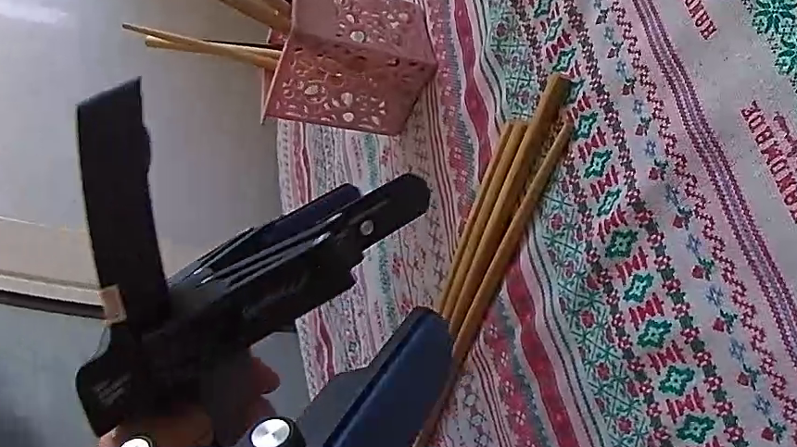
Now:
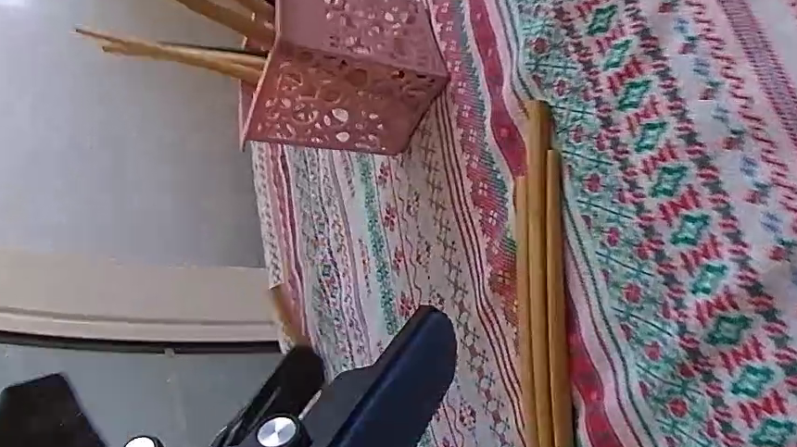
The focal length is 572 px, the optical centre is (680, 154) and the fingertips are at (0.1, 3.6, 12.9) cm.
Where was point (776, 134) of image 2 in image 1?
[656, 78]
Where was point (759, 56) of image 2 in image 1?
[648, 19]
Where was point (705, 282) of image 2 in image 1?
[606, 205]
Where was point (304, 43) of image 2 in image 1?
[314, 33]
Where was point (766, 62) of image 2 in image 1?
[653, 23]
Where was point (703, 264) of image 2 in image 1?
[606, 190]
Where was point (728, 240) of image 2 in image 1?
[623, 168]
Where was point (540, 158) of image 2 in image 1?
[497, 120]
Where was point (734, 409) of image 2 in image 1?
[626, 314]
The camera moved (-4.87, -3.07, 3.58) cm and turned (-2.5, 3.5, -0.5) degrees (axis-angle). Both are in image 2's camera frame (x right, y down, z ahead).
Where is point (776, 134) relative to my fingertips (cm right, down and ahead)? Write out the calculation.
Match in image 1: (656, 78)
Lens distortion: small
Without the rotation = (656, 78) rotated by (2.5, -3.5, 0.5) degrees = (621, 52)
Disparity in x = 621 − 776 = -155 px
Pixels from centre = 621 − 680 = -59 px
Depth = (focal length × move right − pixels from centre × move ahead) ÷ disparity = (572 × (-4.87) − (-59) × 3.58) ÷ (-155) = (-2785.64 − (-211.22)) ÷ (-155) = -2574.42 ÷ (-155) = 16.6 cm
Right of the camera = (x − centre x) × depth ÷ focal length = (776 − 680) × 16.6 ÷ 572 = 2.8 cm
Down from the camera = (y − centre y) × depth ÷ focal length = (134 − 154) × 16.6 ÷ 572 = -0.6 cm
From the fingertips = (right, down, depth) − fingertips = (2.8, -0.6, 16.6) − (0.1, 3.6, 12.9) = (2.7, -4.2, 3.7) cm
Is that point where the fingertips would close? no
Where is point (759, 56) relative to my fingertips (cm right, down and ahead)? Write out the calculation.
Match in image 1: (648, 19)
Lens distortion: small
Without the rotation = (648, 19) rotated by (2.5, -3.5, 0.5) degrees = (614, -9)
Disparity in x = 614 − 759 = -145 px
Pixels from centre = 614 − 680 = -66 px
Depth = (focal length × move right − pixels from centre × move ahead) ÷ disparity = (572 × (-4.87) − (-66) × 3.58) ÷ (-145) = (-2785.64 − (-236.28)) ÷ (-145) = -2549.36 ÷ (-145) = 17.6 cm
Right of the camera = (x − centre x) × depth ÷ focal length = (759 − 680) × 17.6 ÷ 572 = 2.4 cm
Down from the camera = (y − centre y) × depth ÷ focal length = (56 − 154) × 17.6 ÷ 572 = -3.0 cm
From the fingertips = (right, down, depth) − fingertips = (2.4, -3.0, 17.6) − (0.1, 3.6, 12.9) = (2.3, -6.6, 4.7) cm
Is that point where the fingertips would close? no
